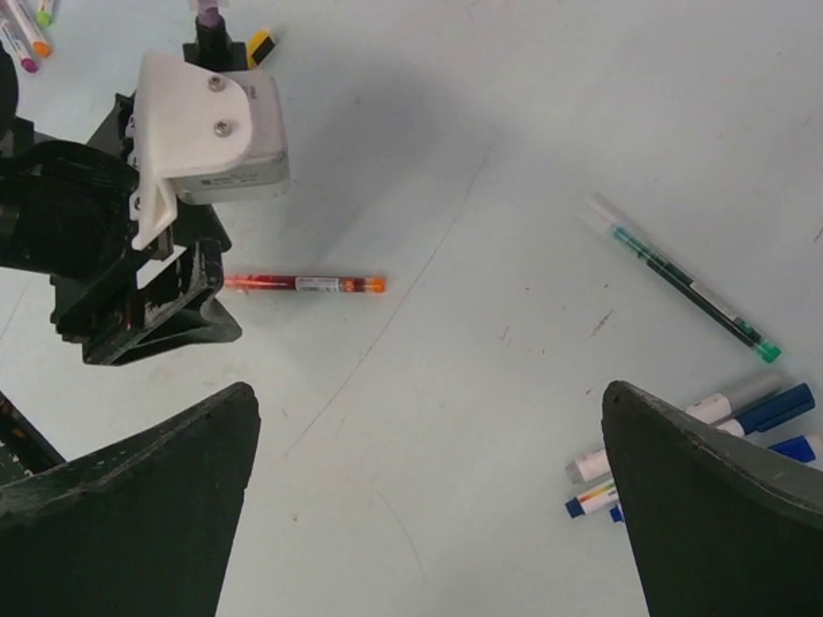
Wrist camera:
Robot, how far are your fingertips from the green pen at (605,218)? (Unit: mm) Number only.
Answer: 250
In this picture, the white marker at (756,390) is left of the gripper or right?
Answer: right
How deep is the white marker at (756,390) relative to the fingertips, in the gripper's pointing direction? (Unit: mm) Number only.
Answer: 89
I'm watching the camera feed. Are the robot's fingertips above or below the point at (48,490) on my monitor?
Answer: above
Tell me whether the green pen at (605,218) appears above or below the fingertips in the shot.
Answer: above
